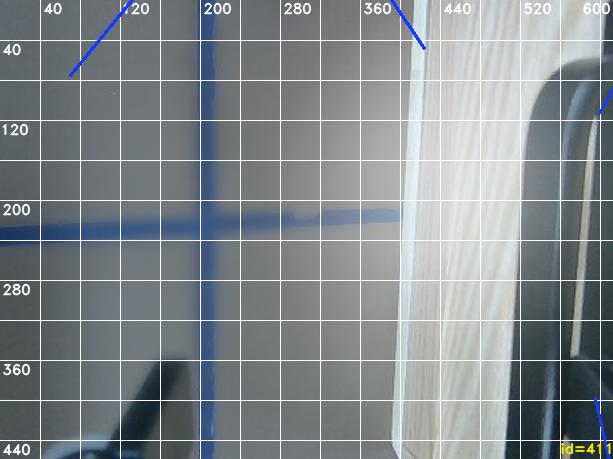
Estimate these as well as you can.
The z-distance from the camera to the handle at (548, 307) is 5.2 inches.
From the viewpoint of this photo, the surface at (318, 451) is 16.7 inches away.
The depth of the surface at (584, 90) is 5.1 inches.
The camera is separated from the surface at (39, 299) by 13.2 inches.
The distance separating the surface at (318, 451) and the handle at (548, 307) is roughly 12.7 inches.
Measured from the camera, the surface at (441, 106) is 14.2 inches away.
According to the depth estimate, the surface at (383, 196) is 15.7 inches from the camera.
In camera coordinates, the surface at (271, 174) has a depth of 14.5 inches.
